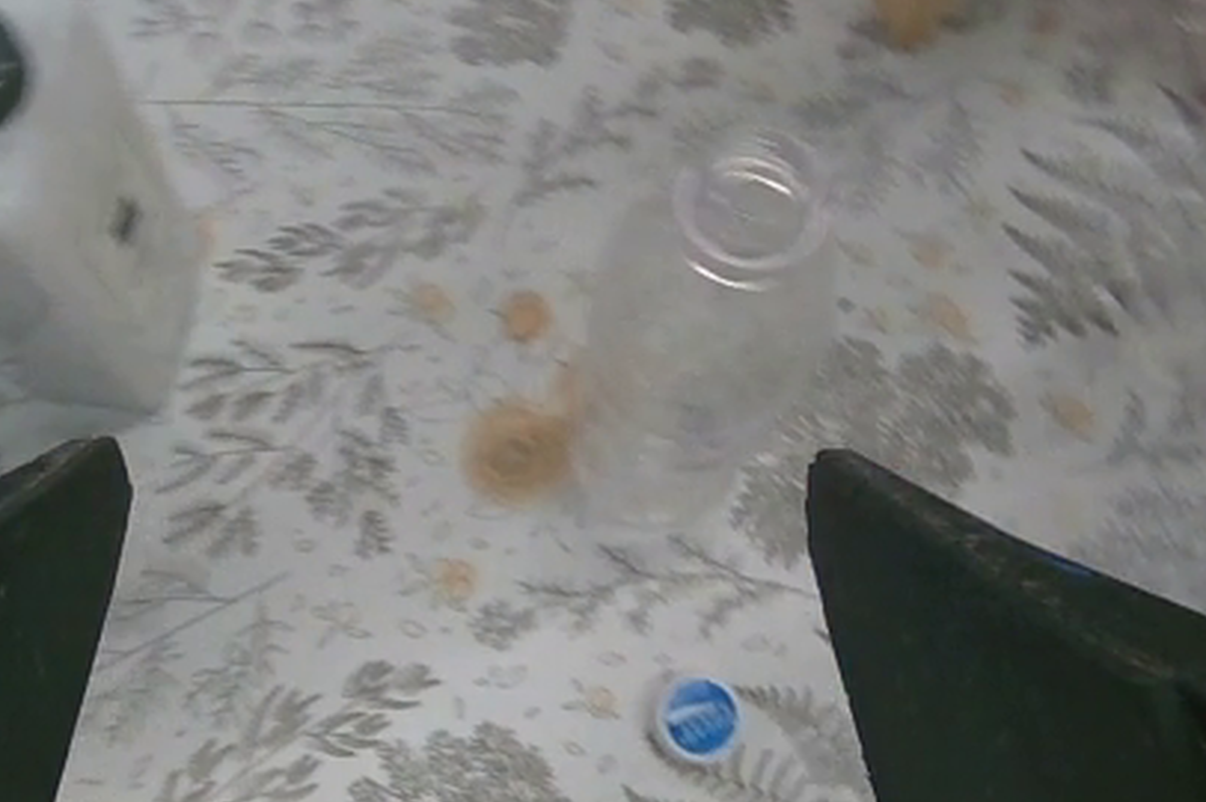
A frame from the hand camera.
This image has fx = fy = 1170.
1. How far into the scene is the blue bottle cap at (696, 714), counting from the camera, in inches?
Approx. 15.3in
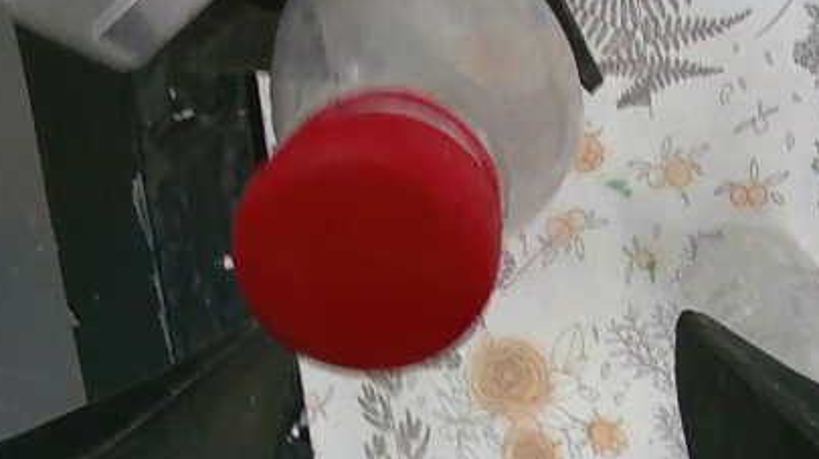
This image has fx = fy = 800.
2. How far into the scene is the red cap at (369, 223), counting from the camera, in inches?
Approx. 3.5in
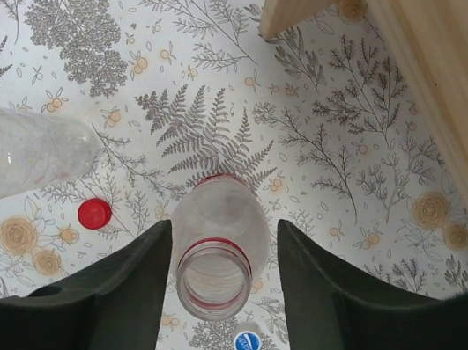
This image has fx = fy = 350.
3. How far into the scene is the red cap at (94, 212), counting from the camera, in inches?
Approx. 13.8in
